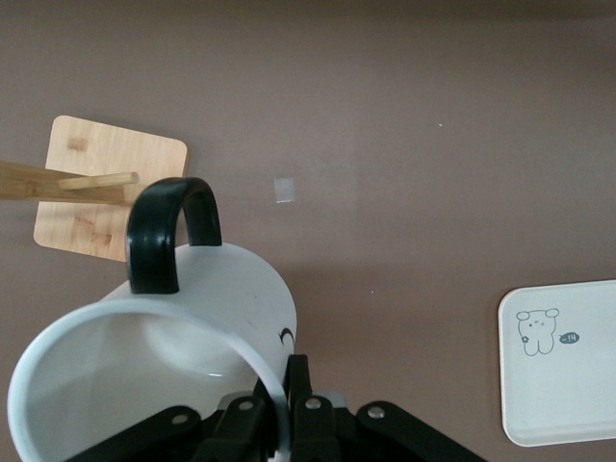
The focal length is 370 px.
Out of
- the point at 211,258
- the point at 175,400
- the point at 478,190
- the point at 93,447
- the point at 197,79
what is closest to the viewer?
the point at 93,447

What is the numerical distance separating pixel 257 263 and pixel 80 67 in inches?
16.92

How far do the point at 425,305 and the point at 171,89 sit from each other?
16.66 inches

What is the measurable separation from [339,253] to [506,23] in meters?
0.369

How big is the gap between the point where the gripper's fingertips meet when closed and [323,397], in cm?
4.4

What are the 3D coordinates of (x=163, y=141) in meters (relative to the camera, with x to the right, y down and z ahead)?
(-0.179, -0.114, 0.450)

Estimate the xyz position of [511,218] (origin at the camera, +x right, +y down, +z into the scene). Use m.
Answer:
(0.266, -0.022, 0.492)

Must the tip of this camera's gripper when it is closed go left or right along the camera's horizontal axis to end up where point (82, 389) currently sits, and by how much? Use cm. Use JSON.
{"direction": "left", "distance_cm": 8.0}

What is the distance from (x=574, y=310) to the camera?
50.3 centimetres

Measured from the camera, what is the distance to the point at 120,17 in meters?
0.448

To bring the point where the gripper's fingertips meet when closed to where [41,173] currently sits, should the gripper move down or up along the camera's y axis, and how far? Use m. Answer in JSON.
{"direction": "up", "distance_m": 0.112}

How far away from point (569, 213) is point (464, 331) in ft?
0.698

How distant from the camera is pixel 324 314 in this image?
18.99 inches

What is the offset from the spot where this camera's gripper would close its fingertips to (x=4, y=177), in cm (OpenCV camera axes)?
(-20.7, -10.3, 9.7)

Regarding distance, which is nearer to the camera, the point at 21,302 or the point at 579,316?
the point at 21,302

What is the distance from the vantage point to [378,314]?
48.7cm

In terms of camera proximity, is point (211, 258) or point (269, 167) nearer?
point (211, 258)

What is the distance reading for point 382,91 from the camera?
1.550 ft

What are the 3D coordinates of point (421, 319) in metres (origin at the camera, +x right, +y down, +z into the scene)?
(0.145, 0.111, 0.491)

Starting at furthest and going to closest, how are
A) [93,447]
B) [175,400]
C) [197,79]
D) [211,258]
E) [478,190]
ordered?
[478,190] > [197,79] > [175,400] > [211,258] > [93,447]

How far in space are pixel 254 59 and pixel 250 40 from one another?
0.075 feet

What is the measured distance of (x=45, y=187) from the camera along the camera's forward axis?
304 mm

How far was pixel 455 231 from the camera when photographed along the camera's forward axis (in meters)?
0.488

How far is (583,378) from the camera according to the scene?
1.671 feet

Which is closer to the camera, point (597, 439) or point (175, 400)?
point (175, 400)

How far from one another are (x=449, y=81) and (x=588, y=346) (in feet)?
1.330

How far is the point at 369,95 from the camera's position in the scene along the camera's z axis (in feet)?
1.547
